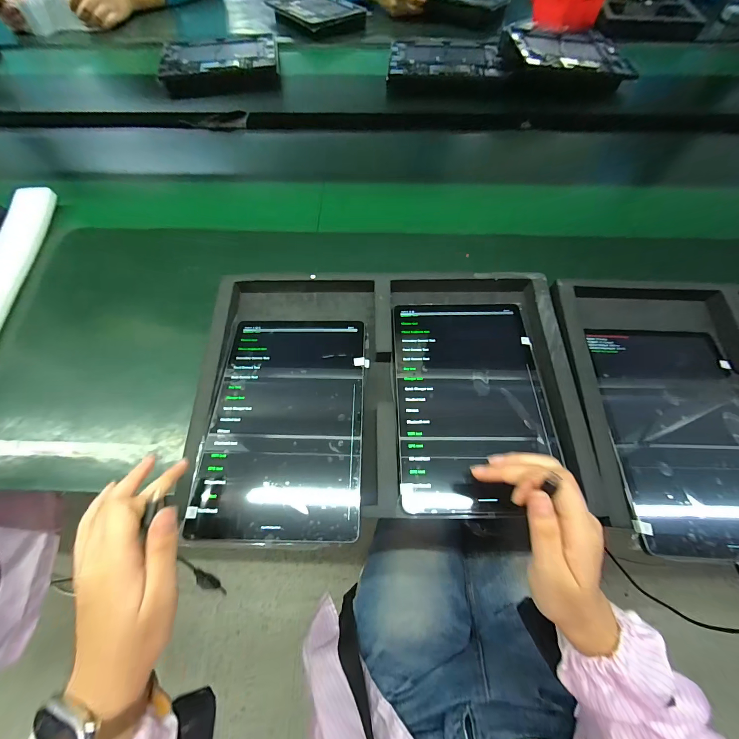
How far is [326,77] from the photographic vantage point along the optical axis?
0.781 meters

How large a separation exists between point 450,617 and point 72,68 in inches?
59.88

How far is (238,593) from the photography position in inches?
36.26

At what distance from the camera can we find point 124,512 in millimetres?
230

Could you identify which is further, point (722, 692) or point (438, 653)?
point (722, 692)

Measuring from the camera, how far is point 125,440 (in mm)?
389

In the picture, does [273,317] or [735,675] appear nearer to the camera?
[273,317]

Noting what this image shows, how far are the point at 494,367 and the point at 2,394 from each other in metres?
0.627

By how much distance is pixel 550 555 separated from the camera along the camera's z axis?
0.228m

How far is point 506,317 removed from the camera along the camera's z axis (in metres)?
0.420

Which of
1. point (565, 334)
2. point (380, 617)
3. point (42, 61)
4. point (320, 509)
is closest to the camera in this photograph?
point (320, 509)

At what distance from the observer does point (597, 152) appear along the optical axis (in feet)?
3.111

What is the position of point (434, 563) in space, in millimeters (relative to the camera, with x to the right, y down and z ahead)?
(95, 282, 469)

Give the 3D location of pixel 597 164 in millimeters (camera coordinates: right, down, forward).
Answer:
(696, -627, 985)

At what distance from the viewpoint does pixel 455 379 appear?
0.378 metres

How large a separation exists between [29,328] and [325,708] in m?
0.637

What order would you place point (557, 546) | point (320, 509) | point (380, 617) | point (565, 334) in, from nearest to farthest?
point (557, 546) → point (320, 509) → point (565, 334) → point (380, 617)

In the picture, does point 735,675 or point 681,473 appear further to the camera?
point 735,675

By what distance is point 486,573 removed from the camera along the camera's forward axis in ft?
1.623

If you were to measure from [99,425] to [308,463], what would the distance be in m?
0.275

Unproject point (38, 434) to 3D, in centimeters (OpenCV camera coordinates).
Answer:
(-40.3, 7.9, 39.3)

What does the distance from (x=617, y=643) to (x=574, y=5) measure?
45.70 inches

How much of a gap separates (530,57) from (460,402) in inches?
28.95
